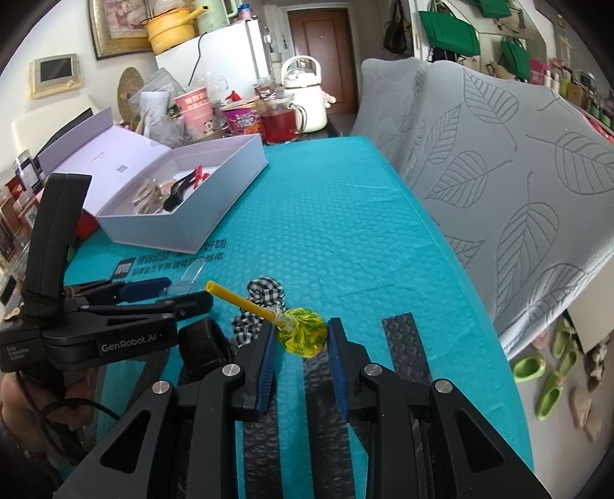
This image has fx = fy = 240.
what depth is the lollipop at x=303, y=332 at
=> 0.111 m.
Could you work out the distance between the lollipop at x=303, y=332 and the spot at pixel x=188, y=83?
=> 1.192 m.
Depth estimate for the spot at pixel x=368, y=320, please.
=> 0.168 m.
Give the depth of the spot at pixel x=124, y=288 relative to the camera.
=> 0.169 m.
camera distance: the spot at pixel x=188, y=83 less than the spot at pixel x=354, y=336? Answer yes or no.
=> No.
